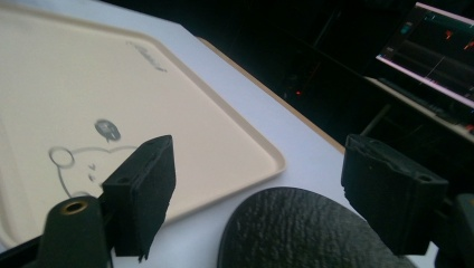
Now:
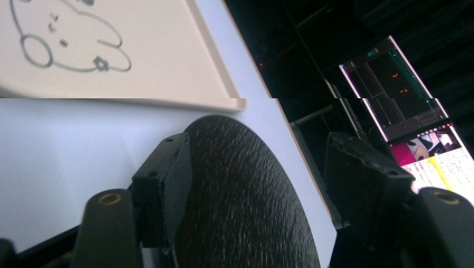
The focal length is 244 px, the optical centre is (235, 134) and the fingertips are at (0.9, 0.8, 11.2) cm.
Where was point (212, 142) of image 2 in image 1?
[260, 224]
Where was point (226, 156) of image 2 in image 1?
[281, 231]
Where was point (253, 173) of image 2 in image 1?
[320, 234]
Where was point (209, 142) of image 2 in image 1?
[256, 226]
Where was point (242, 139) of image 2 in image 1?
[292, 203]
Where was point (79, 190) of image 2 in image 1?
out of view
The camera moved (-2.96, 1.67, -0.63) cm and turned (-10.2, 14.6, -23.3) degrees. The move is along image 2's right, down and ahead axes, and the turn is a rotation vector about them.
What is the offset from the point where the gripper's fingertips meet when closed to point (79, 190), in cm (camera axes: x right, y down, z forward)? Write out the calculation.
In image 1: out of view, so can't triangulate
Depth ≈ 12.2 cm
Right of the camera = (x - centre x) · depth / focal length = (79 - 235) · 12.2 / 244 = -7.8 cm
Down from the camera = (y - centre y) · depth / focal length = (190 - 134) · 12.2 / 244 = 2.8 cm
From the fingertips = (right, down, depth) - fingertips = (-7.8, 2.8, 12.2) - (0.9, 0.8, 11.2) = (-8.7, 2.0, 1.0) cm
Would closing now pinch that exact spot? no
